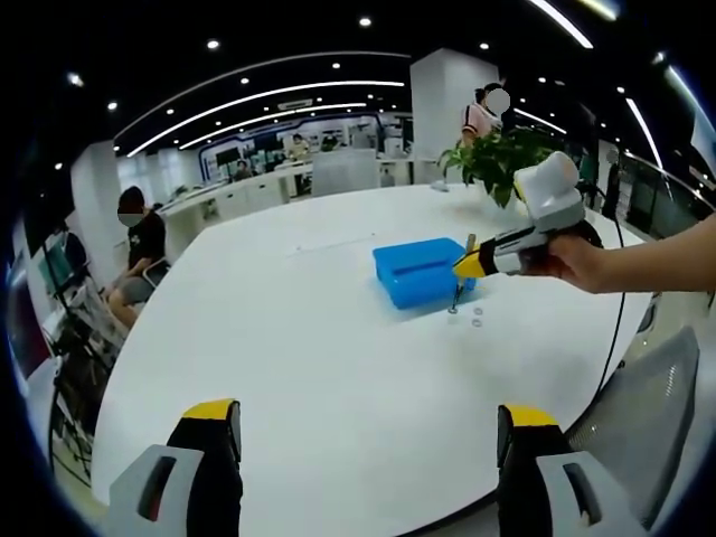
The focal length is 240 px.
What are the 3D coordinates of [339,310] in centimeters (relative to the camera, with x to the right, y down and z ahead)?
(-4.9, 3.6, 38.2)

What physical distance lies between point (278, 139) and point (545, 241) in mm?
5344

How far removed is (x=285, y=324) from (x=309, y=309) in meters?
0.05

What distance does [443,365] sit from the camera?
282 mm

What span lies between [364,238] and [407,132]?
5.51m

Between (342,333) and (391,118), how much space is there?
5.74 metres

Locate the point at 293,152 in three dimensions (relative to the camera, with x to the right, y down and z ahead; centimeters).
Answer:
(-164.0, -292.1, 429.5)

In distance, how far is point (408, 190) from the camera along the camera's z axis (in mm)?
1032

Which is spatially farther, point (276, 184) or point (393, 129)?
point (393, 129)

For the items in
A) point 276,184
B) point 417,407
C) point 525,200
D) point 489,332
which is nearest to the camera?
point 525,200

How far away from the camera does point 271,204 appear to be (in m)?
2.28

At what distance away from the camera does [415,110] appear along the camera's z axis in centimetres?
257.5

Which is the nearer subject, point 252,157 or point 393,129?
point 252,157

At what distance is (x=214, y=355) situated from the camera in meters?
0.31

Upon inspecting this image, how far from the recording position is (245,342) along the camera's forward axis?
0.33 metres

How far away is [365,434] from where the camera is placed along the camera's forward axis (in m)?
0.22

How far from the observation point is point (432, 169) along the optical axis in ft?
8.64
